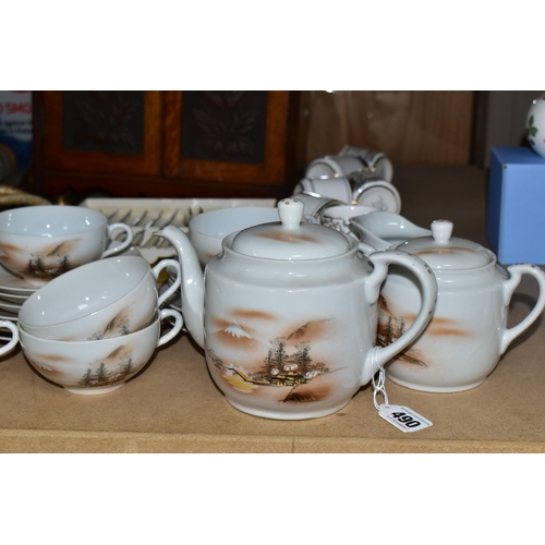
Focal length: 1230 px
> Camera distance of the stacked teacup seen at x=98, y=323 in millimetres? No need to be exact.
894 mm
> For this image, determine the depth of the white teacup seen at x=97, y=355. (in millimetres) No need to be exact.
896 mm
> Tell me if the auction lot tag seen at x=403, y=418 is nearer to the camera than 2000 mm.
yes
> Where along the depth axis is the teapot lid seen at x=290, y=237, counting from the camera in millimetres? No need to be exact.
871 mm
